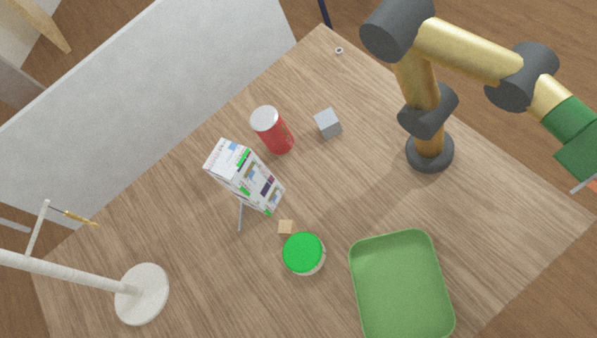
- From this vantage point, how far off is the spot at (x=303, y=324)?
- ~777 millimetres.
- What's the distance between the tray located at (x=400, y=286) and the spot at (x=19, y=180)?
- ~1105 millimetres.
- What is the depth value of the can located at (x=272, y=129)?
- ~866 millimetres.
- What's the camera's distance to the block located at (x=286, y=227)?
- ~843 millimetres.
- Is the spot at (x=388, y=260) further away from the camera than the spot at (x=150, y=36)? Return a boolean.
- False
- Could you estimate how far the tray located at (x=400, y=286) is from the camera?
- ~749 millimetres.
